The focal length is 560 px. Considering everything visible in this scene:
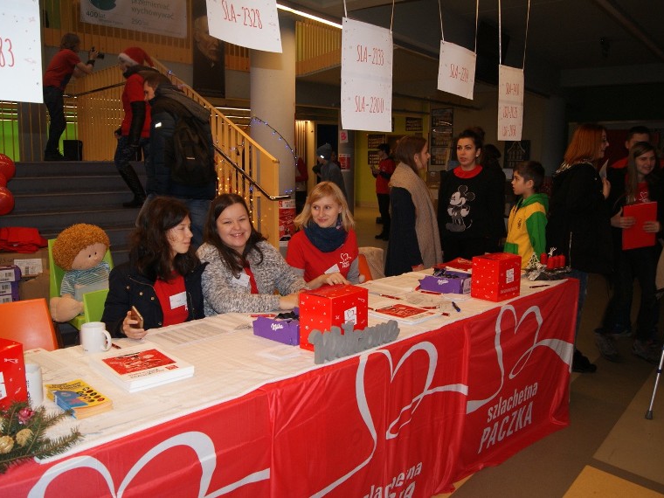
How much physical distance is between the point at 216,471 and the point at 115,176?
586 cm

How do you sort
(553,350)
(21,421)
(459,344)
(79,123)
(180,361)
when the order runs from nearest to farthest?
(21,421) < (180,361) < (459,344) < (553,350) < (79,123)

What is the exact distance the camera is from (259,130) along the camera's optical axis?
21.8 ft

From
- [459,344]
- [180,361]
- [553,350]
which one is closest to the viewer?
[180,361]

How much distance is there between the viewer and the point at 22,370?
1.30 metres

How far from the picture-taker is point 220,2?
2072 mm

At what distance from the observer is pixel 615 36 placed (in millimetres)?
9046

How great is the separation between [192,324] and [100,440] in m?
0.93

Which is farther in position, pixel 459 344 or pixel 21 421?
pixel 459 344

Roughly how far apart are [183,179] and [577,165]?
2.64 m

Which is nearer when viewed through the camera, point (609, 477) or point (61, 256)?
point (609, 477)

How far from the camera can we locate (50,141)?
676 cm

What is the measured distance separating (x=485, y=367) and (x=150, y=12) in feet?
25.0

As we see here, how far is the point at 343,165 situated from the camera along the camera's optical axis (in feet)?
39.9

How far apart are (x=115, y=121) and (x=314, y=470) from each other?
24.4 ft

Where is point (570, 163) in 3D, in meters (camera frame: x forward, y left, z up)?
(3.71, -1.55, 0.55)

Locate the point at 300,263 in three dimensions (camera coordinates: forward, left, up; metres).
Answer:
(3.13, 0.17, -0.08)

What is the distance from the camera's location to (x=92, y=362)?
170 centimetres

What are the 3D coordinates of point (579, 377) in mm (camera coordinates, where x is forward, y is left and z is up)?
(3853, -1675, -872)

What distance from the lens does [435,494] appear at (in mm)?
2355

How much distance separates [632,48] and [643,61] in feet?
5.88

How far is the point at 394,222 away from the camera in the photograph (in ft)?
11.8
